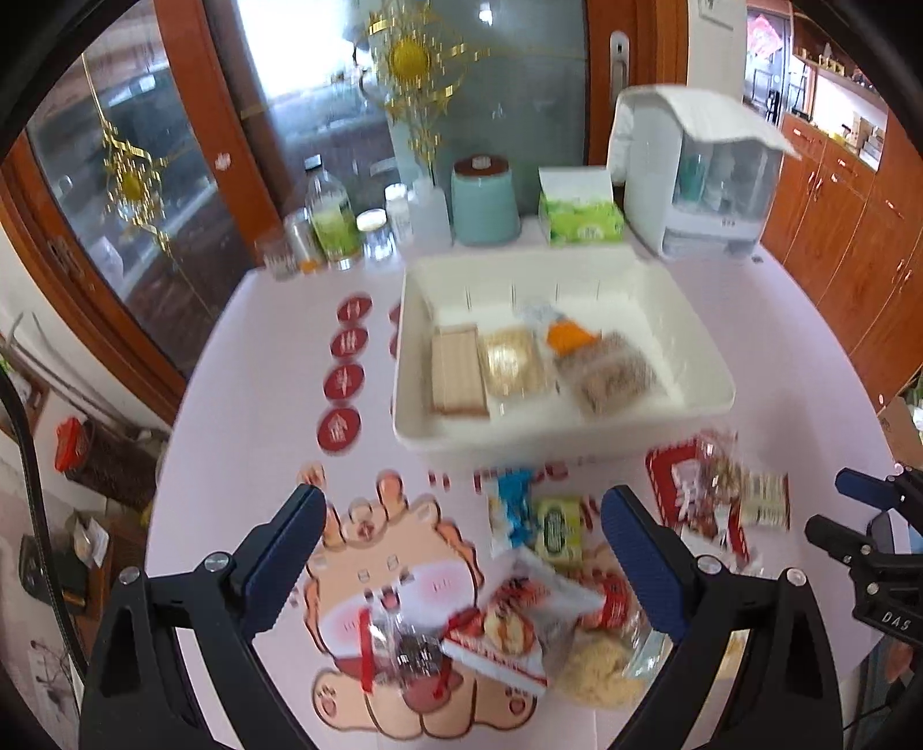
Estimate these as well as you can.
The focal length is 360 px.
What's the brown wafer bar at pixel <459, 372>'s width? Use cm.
My estimate is 5.6 cm.

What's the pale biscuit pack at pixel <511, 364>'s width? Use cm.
My estimate is 6.4 cm.

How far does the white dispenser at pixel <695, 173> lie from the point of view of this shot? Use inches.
14.8 in or so.

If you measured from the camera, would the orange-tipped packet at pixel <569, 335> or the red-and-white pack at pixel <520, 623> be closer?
The red-and-white pack.

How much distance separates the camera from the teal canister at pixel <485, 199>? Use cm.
Somewhere near 48.6 cm.

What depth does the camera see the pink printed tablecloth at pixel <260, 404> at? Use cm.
42.5 cm, roughly.

